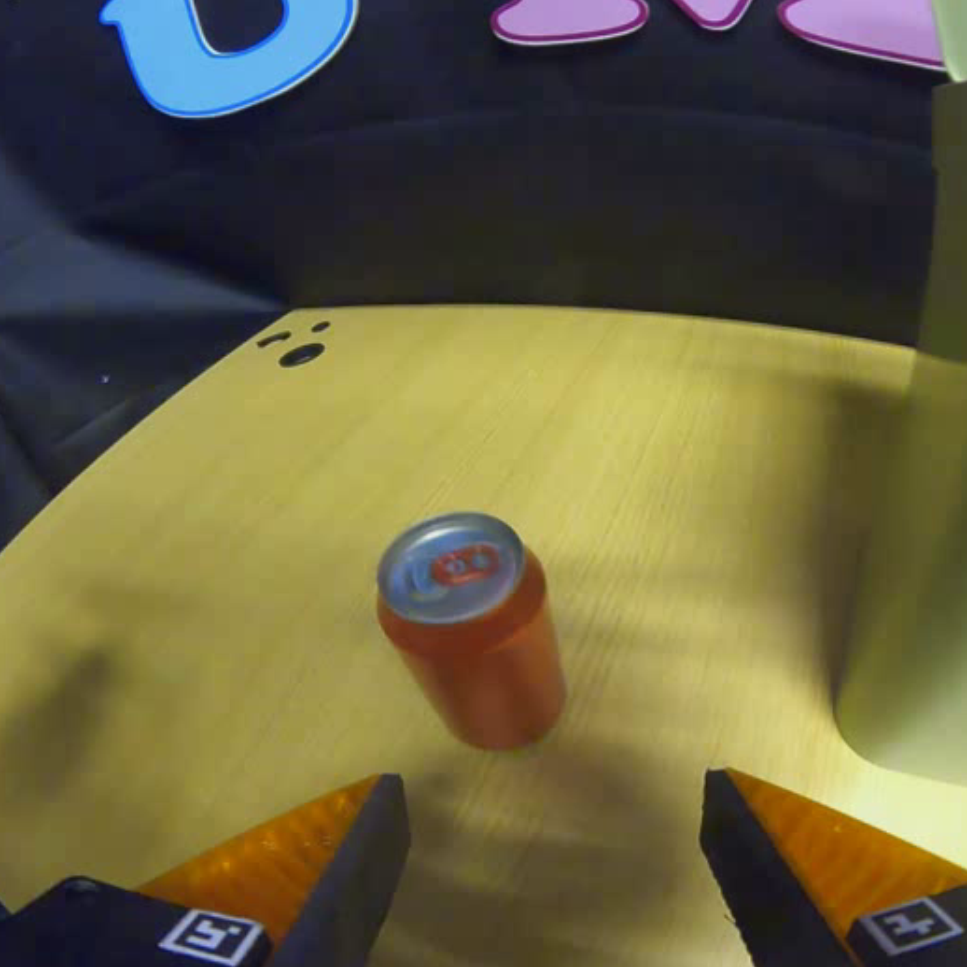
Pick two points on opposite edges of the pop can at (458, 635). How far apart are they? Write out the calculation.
Actual span ~ 5.5 cm
Edges: (396, 647), (551, 618)
Span in the image = sqrt((551 - 396)**2 + (647 - 618)**2) = 158 px
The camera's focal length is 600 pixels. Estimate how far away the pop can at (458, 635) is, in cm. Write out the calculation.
Distance = focal length * actual span / span in the image = 600 * 5.5 / 158 = 20.9 cm
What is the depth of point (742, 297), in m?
0.505
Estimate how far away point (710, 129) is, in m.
0.346
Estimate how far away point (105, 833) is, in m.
0.246
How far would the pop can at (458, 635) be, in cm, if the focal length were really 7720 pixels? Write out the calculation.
Distance = focal length * actual span / span in the image = 7720 * 5.5 / 158 = 268.7 cm
